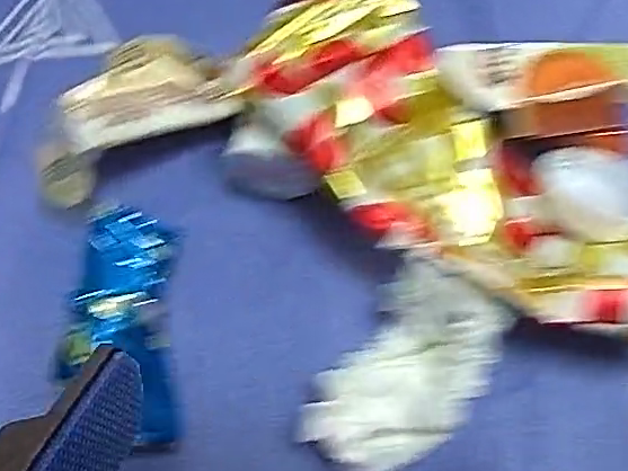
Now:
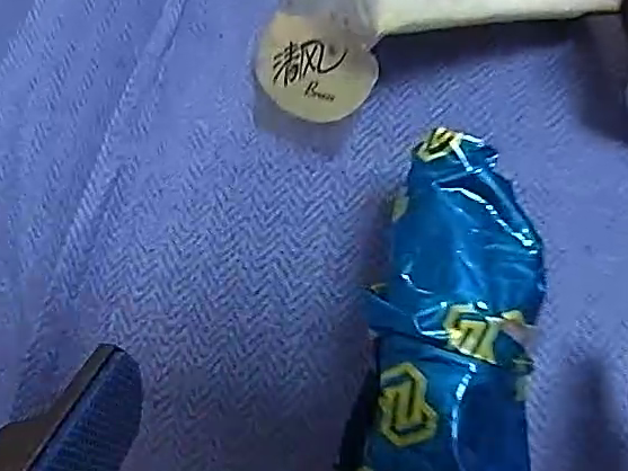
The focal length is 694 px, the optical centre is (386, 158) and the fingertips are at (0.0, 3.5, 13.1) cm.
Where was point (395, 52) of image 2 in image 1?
[116, 158]
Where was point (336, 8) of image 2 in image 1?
[60, 142]
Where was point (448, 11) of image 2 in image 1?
[124, 134]
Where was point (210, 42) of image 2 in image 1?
[18, 161]
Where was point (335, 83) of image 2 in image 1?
[75, 182]
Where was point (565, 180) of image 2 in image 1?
[209, 226]
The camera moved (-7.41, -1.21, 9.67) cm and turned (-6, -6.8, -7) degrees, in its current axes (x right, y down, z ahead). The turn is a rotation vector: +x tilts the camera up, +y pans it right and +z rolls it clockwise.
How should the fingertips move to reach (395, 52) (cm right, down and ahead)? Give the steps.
Match in image 1: (116, 158)
Lens distortion: too large to triangulate
Depth by eye ≈ 17.1 cm
Right of the camera = (x - centre x) × depth / focal length = (395 - 386) × 17.1 / 694 = 0.2 cm
Down from the camera = (y - centre y) × depth / focal length = (52 - 158) × 17.1 / 694 = -2.6 cm
Offset = (right, down, depth) - fingertips = (0.2, -2.6, 17.1) - (0.0, 3.5, 13.1) = (0.2, -6.1, 4.0) cm
Between the fingers? no
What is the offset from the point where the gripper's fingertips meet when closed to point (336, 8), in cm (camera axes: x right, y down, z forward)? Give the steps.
Match in image 1: (60, 142)
Lens distortion: too large to triangulate
Depth by eye ≈ 14.0 cm
Right of the camera = (x - centre x) × depth / focal length = (336 - 386) × 14.0 / 694 = -1.0 cm
Down from the camera = (y - centre y) × depth / focal length = (8 - 158) × 14.0 / 694 = -3.0 cm
Offset = (right, down, depth) - fingertips = (-1.0, -3.0, 14.0) - (0.0, 3.5, 13.1) = (-1.0, -6.5, 0.9) cm
Between the fingers? no
